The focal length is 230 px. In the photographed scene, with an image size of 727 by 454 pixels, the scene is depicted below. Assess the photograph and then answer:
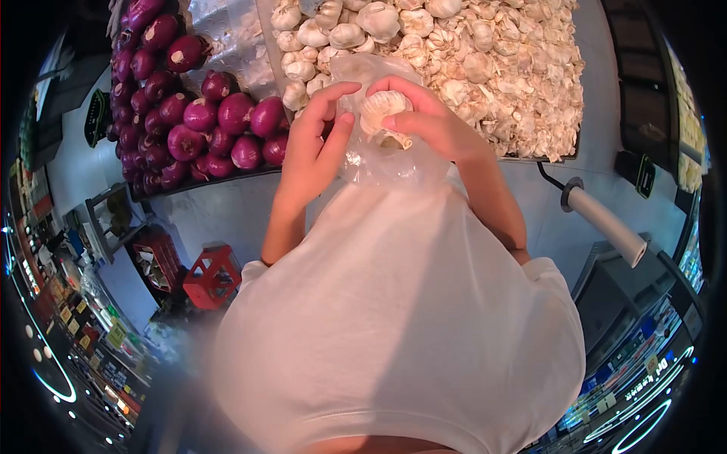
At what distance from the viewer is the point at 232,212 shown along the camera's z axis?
1686mm

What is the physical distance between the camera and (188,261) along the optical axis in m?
1.903

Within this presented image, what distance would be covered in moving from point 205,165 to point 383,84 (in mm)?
496

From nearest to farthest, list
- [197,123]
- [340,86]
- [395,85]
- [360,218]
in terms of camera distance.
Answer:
[340,86] → [395,85] → [360,218] → [197,123]

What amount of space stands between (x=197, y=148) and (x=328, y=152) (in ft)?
1.533

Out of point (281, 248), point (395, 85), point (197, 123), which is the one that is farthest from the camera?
point (197, 123)

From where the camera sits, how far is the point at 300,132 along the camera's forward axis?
8.32 inches

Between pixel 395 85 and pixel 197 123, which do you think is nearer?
pixel 395 85

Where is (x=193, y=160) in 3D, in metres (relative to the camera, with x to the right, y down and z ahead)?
(-0.447, -0.176, 0.476)

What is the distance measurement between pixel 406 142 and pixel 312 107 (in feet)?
0.326

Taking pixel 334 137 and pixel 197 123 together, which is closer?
pixel 334 137

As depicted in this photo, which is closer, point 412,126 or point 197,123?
point 412,126

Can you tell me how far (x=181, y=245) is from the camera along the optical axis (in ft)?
5.982

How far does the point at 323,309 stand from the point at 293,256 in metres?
0.101

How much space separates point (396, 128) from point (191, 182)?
2.117ft

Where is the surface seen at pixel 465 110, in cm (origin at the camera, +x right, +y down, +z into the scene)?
(19.3, -22.1, 37.0)

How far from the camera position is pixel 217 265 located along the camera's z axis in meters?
1.809

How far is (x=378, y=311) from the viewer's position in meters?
0.195

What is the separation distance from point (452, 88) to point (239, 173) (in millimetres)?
508

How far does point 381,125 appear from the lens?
220mm

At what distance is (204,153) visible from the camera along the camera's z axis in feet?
1.641

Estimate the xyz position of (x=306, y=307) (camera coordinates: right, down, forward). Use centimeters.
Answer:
(-5.4, 7.6, 20.7)

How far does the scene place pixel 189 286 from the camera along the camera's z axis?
1561 millimetres
